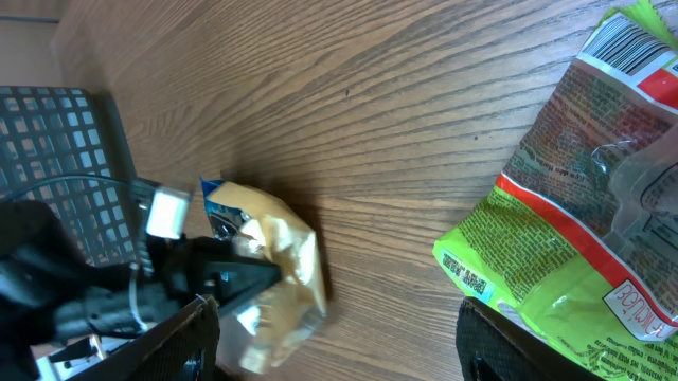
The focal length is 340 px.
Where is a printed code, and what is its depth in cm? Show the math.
Location: (625, 47)
Opposite edges: (615, 66), (641, 28)
Span in the image = √((641 − 615)² + (66 − 28)²) = 46 px
Actual span ≈ 1.7 cm
Depth = focal length × actual span ÷ span in the image = 340 × 1.7 ÷ 46 = 12.6 cm
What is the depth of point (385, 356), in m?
0.326
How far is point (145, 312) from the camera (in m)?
0.271
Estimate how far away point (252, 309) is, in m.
0.315
